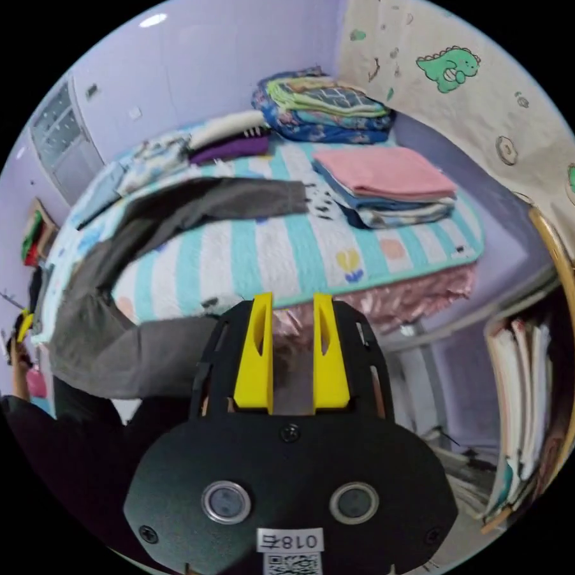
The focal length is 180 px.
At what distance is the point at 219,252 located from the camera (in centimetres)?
45.0

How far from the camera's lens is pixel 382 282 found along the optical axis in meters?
0.407

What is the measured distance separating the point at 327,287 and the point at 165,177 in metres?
0.945

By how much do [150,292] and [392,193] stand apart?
0.694 metres

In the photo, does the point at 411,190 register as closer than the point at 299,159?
Yes

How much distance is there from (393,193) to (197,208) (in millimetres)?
571

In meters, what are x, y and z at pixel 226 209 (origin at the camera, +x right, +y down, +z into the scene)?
(-0.183, -0.236, 0.502)

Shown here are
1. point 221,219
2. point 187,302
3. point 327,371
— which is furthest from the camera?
point 221,219

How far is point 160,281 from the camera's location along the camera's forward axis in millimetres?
419

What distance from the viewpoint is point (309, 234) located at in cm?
46.0

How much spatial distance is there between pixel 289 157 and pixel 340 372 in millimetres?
889

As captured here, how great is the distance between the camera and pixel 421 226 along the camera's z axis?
0.474 metres

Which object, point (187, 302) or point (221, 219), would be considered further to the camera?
point (221, 219)

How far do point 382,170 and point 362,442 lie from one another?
62.5 centimetres

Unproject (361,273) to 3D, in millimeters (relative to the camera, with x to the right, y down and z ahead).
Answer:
(177, -34, 410)

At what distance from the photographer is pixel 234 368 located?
70mm

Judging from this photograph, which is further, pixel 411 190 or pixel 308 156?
pixel 308 156

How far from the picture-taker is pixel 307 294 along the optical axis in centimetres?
39.0

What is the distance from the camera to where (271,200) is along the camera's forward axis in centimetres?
53.1

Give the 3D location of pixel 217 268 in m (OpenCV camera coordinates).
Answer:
(-0.175, -0.049, 0.430)

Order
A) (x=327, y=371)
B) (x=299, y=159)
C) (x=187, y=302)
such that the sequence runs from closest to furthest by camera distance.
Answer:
(x=327, y=371) → (x=187, y=302) → (x=299, y=159)

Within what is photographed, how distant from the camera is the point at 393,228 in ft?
1.525

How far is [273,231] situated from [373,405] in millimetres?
470
